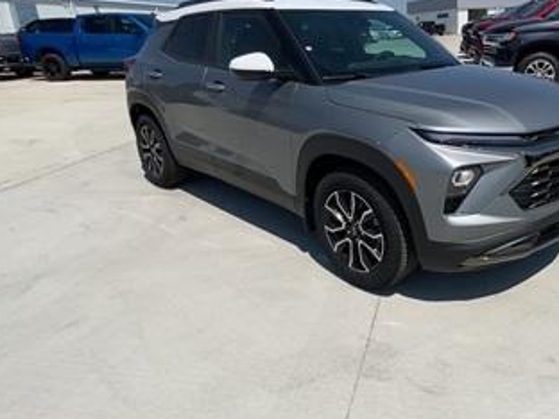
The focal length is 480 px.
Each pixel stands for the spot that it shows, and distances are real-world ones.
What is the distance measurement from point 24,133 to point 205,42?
211 inches

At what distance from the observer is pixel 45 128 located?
867 cm

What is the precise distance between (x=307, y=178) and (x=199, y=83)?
57.3 inches

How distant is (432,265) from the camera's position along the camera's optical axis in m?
2.43

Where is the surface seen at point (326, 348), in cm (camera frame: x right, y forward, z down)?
(25, 247, 68)

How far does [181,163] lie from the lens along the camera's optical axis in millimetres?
4688

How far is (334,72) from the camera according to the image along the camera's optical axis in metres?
2.97

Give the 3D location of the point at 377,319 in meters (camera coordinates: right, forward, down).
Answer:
(0.53, 2.61, 0.59)

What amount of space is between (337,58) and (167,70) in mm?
1914

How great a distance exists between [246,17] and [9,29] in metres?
34.0

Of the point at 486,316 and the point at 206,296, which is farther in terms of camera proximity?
the point at 206,296

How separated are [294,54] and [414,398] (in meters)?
2.12

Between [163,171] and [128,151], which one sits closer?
[163,171]

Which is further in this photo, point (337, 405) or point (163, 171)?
point (163, 171)

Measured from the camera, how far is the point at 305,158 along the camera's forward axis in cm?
298

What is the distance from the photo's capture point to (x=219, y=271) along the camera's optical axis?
338 centimetres

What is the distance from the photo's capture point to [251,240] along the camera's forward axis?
3750 millimetres

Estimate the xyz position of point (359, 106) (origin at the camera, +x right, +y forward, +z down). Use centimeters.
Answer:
(44, 260, -57)

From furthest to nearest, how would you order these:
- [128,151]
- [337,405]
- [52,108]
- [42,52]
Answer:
[42,52] → [52,108] → [128,151] → [337,405]

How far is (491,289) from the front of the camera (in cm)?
268

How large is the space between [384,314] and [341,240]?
0.52m

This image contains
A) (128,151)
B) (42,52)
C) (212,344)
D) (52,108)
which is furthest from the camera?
(42,52)

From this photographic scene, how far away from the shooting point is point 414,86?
2.67m
